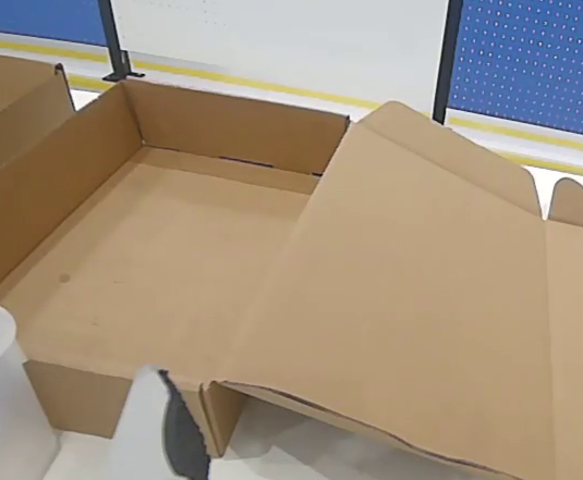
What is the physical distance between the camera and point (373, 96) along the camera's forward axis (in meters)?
2.55

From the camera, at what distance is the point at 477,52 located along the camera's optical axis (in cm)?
226.2

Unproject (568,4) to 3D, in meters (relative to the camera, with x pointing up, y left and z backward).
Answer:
(0.956, -1.076, -2.027)

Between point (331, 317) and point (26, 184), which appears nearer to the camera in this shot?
point (331, 317)

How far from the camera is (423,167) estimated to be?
1.568 ft

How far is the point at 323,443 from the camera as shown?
0.31 meters

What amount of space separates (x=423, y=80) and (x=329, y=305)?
2294 millimetres

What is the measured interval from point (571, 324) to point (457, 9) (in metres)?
2.14

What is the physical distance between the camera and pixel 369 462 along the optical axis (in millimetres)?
295

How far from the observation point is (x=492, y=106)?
235.6cm

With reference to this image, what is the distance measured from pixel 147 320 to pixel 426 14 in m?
2.21

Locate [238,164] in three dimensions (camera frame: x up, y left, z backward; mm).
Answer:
(71, 48, -562)

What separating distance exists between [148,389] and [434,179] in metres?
0.40

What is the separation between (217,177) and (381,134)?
0.16 meters

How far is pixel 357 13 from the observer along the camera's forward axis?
2367 millimetres

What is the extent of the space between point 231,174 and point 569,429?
0.39 metres

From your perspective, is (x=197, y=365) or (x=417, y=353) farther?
(x=197, y=365)

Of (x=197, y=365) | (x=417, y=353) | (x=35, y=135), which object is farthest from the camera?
(x=35, y=135)

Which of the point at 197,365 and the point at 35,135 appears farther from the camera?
the point at 35,135

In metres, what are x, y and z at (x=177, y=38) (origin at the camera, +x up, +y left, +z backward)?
(0.881, 0.480, -2.716)

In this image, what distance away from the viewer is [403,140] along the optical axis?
496mm

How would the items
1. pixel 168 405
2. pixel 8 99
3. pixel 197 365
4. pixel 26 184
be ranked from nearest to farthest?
pixel 168 405 → pixel 197 365 → pixel 26 184 → pixel 8 99

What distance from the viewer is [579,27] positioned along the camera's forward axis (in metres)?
2.05
